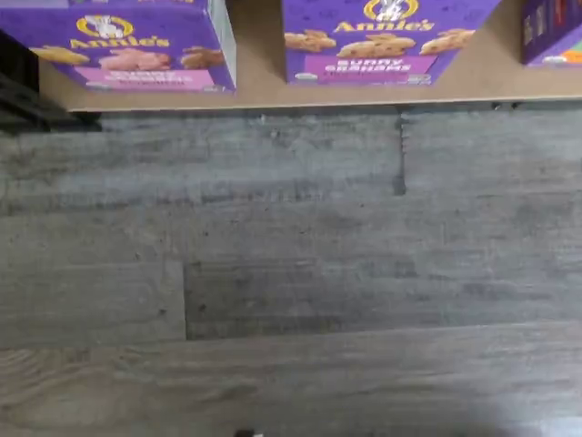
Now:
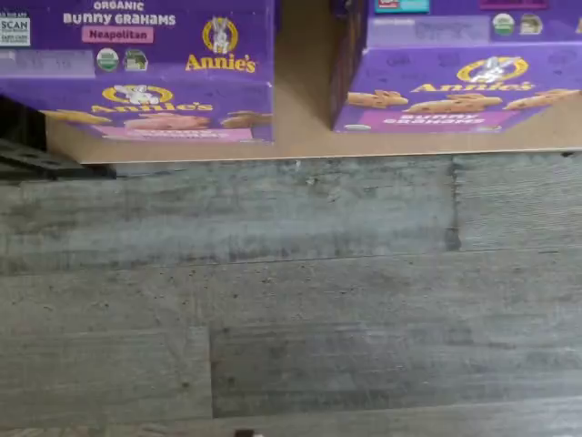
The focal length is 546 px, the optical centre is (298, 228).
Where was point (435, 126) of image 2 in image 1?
[372, 74]
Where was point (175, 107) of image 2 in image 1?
[138, 42]
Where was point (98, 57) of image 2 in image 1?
out of view
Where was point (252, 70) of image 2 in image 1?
[190, 1]
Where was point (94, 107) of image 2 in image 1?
[72, 42]
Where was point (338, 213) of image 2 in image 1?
[298, 162]
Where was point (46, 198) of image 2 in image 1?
[40, 148]
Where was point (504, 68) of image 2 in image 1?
[399, 5]
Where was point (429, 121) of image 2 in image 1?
[364, 68]
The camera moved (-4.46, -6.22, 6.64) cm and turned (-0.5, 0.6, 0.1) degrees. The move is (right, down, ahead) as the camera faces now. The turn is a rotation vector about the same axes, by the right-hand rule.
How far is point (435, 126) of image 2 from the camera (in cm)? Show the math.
Match in image 1: (372, 74)
Lens distortion: small
Without the rotation = (372, 74) rotated by (0.5, -0.6, -0.1) degrees = (366, 69)
Shift in x = 366 - 435 = -69 px
Pixels from centre = 366 - 298 = 68 px
Depth = (focal length * move right - pixels from centre * move ahead) / shift = (546 * (-4.46) - 68 * 6.64) / (-69) = (-2435.16 - 451.52) / (-69) = -2886.68 / (-69) = 41.8 cm
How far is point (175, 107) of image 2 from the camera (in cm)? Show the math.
Match in image 1: (138, 42)
Lens distortion: small
Without the rotation = (138, 42) rotated by (0.5, -0.6, -0.1) degrees = (131, 36)
Shift in y = 36 - 107 = -71 px
Pixels from centre = 36 - 228 = -192 px
Depth = (focal length * move down - pixels from centre * move ahead) / shift = (546 * (-6.22) - (-192) * 6.64) / (-71) = (-3396.12 - (-1274.88)) / (-71) = -2121.24 / (-71) = 29.9 cm
